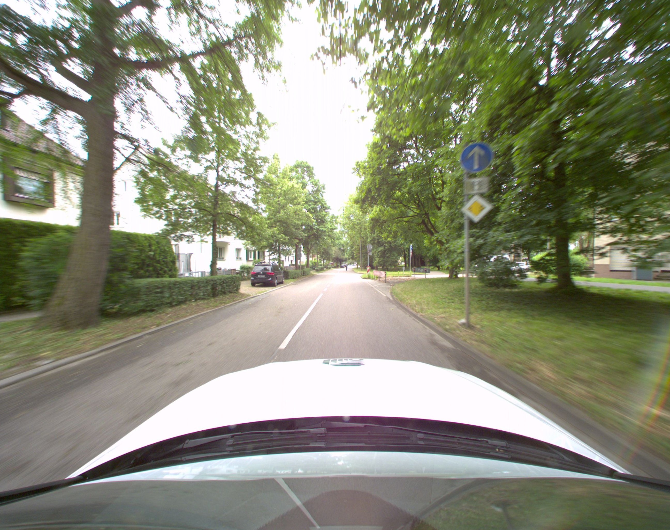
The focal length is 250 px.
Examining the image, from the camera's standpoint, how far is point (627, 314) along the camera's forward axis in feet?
17.9

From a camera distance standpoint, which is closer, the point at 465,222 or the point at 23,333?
the point at 23,333

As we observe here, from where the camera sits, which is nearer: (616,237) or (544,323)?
(544,323)

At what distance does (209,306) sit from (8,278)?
5.32m

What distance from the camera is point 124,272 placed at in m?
6.49

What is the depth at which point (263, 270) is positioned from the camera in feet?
57.9

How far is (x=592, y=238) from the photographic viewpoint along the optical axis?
10601 mm

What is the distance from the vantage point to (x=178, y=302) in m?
8.22

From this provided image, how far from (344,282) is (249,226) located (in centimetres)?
1061

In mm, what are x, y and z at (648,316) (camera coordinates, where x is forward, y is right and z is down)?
(5371, 6625, 1116)

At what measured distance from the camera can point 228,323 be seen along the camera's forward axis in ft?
21.8

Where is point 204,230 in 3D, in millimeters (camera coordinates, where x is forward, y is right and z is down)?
(13049, -7043, -1666)

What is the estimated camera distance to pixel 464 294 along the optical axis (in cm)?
923

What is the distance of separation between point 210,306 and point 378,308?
5940 millimetres

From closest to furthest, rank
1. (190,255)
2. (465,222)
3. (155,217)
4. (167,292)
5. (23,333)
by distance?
(23,333), (167,292), (465,222), (155,217), (190,255)

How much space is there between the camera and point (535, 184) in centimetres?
644

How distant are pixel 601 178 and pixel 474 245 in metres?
2.94

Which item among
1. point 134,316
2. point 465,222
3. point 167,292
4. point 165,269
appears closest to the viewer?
point 134,316

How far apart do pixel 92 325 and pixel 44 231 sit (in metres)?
6.07

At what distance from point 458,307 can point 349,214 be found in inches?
1738

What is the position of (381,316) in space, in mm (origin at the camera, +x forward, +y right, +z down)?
(7365, 1238, 1529)

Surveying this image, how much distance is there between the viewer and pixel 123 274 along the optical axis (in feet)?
21.6

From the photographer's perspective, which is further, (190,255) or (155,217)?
(190,255)
